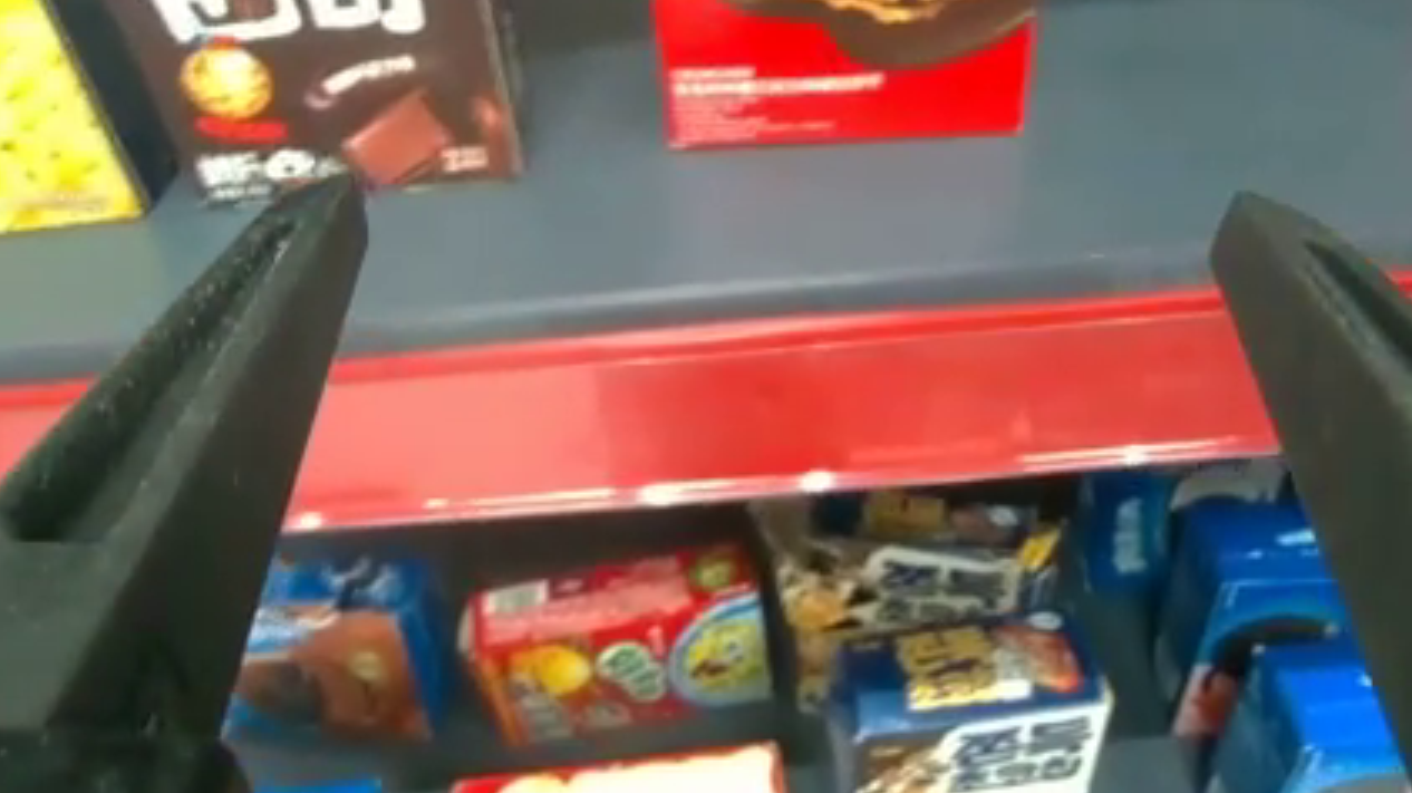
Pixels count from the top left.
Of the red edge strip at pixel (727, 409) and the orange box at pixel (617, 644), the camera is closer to the red edge strip.
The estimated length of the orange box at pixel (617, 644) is 153 mm.
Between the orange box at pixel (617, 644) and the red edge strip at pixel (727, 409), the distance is 351 mm.
